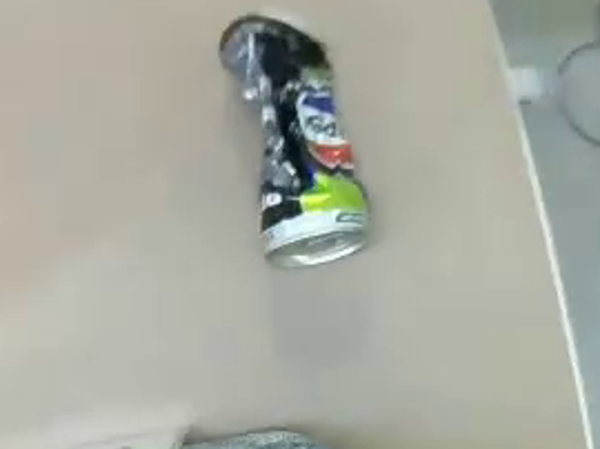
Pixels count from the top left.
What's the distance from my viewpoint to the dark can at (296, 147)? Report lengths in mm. Around 394 mm.
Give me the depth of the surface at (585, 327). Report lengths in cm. Around 129 cm.
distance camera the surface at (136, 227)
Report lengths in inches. Around 17 in.
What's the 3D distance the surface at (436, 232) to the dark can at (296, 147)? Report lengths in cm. Around 9 cm.
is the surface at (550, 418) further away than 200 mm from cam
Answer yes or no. Yes.
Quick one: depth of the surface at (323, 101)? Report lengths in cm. Around 42 cm.
